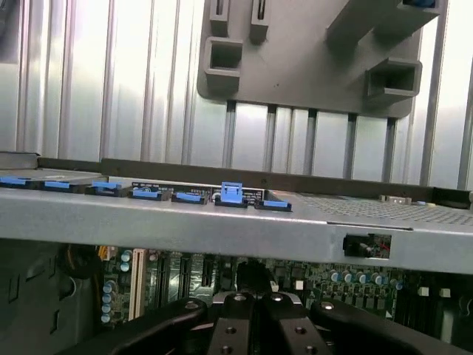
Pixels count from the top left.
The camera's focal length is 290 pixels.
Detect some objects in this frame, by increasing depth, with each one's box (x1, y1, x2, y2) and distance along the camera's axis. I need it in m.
1. green circuit board: [103, 248, 404, 327]; 0.266 m
2. gray plastic panel: [197, 0, 440, 118]; 0.276 m

